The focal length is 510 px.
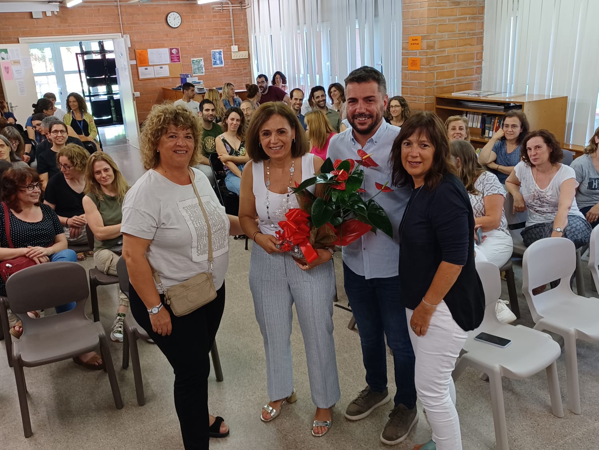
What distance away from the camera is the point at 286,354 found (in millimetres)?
2535

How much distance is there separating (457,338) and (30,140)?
701 cm

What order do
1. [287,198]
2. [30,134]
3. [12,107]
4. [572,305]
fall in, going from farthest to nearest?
[12,107] > [30,134] > [572,305] > [287,198]

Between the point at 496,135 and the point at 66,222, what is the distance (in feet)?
13.0

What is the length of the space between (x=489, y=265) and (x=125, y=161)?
8.51m

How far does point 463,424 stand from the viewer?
8.48ft

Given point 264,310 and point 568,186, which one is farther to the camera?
point 568,186

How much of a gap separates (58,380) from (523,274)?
282 cm

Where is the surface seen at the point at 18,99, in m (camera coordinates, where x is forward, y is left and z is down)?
(9.94, 5.52, -2.45)

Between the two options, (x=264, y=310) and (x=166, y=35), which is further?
(x=166, y=35)

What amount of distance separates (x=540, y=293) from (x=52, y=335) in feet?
9.21

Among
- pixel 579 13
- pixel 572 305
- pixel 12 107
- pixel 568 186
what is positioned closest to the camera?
pixel 572 305

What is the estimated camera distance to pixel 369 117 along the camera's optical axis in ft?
7.01

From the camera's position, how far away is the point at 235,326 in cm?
374

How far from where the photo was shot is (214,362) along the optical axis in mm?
3084

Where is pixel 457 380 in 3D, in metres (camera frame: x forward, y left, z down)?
(2.94, -0.91, 0.90)

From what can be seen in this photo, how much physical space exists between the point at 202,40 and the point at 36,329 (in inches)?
401

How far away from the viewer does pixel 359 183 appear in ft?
6.53

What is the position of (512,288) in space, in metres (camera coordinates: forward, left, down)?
(3.58, -1.50, 0.44)

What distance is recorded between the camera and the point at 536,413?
2.64 m

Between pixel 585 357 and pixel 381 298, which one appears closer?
pixel 381 298

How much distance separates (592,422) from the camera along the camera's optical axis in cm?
254

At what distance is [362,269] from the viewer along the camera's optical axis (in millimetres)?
2259
